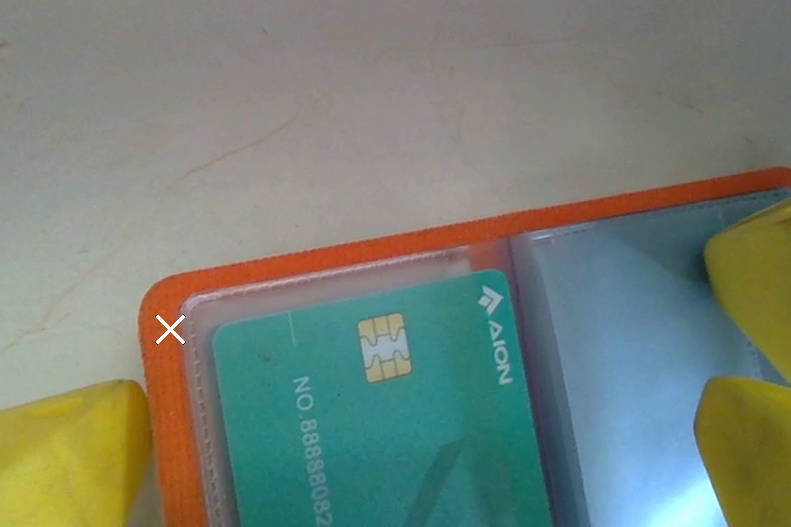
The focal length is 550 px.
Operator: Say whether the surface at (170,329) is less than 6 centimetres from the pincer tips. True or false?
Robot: True
